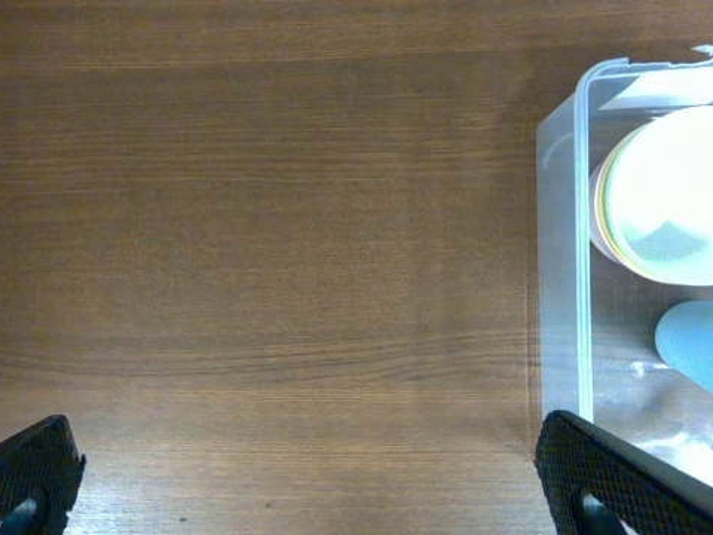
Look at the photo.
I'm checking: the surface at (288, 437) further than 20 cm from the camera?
Yes.
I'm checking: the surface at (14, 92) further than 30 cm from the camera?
Yes.
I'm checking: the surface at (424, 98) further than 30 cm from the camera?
Yes.
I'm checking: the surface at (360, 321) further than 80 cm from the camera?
No.
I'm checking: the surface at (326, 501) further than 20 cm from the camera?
Yes.
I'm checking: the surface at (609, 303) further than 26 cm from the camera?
Yes.
